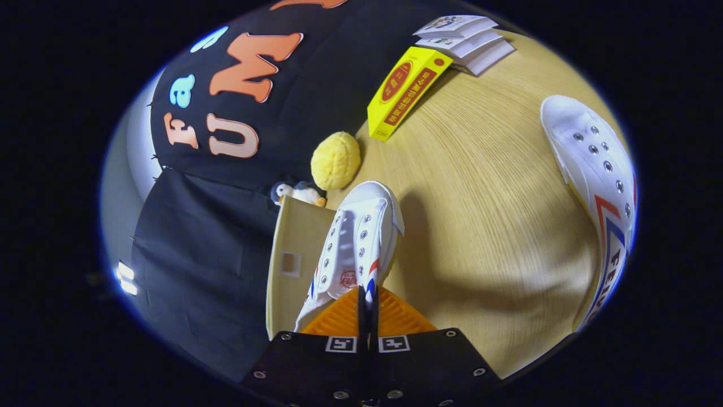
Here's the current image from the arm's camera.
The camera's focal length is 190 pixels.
Would you mind estimating how wide the yellow fluffy ball at <335, 159> is?
Something like 13.2cm.
Compute the depth of the plush penguin at <302, 191> in camera coordinates.
Looks like 64.7cm.
Which is closer: the yellow fluffy ball at <335, 159>, the yellow book at <385, 117>?
That would be the yellow book.
